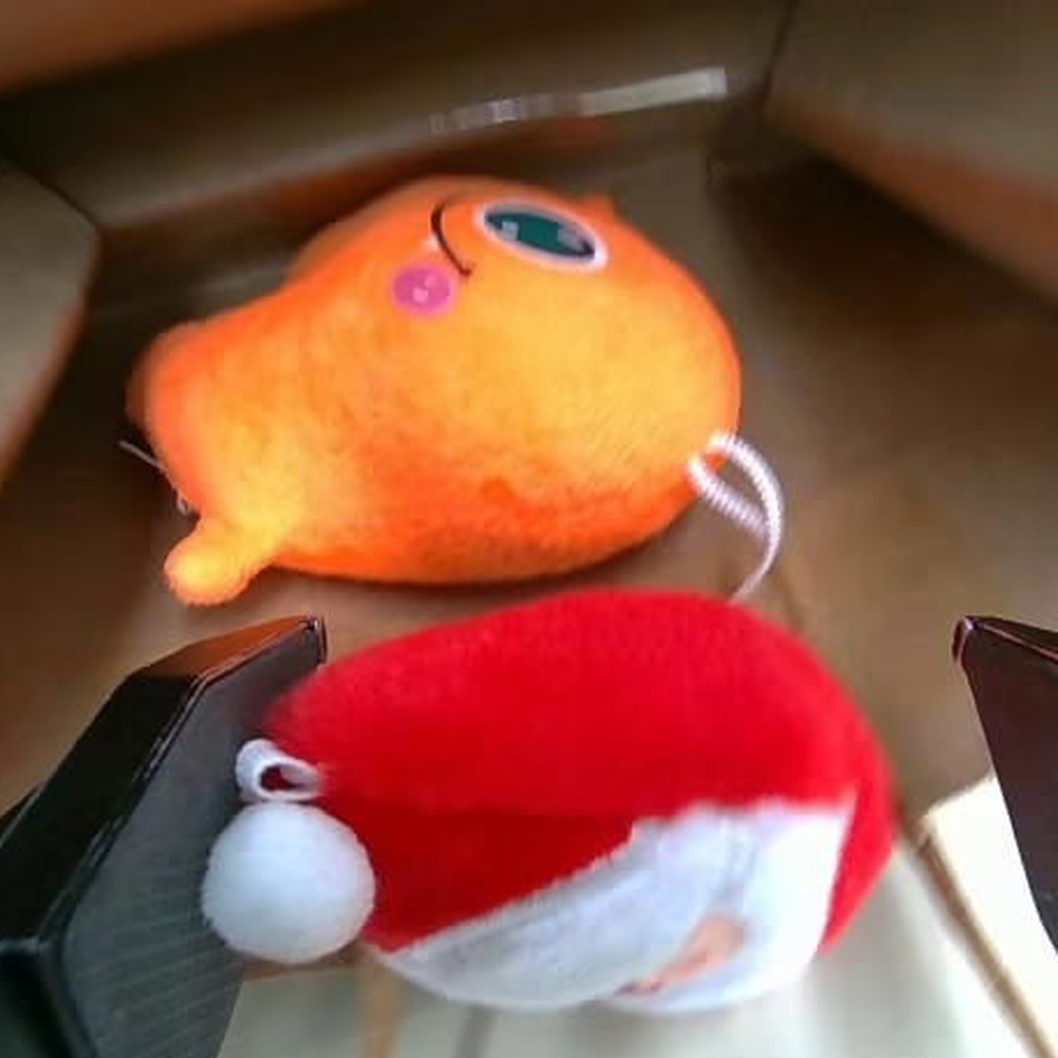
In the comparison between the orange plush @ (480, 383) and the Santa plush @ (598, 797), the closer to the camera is the Santa plush.
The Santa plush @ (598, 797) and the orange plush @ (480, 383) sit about 0.070 meters from each other.
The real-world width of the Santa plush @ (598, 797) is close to 0.039 meters.
